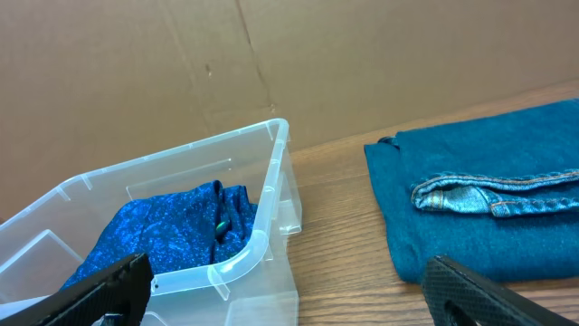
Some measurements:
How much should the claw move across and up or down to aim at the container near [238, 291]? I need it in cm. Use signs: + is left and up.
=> 3.3, -8.8
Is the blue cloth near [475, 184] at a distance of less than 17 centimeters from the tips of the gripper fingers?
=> No
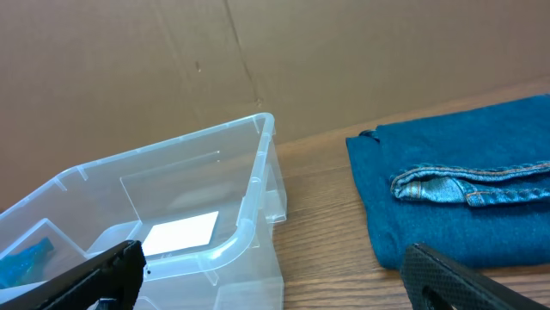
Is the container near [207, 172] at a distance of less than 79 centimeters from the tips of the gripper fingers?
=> Yes
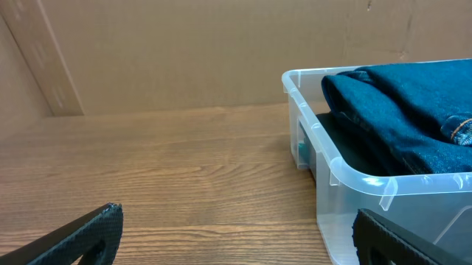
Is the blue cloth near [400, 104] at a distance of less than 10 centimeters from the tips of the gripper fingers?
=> No
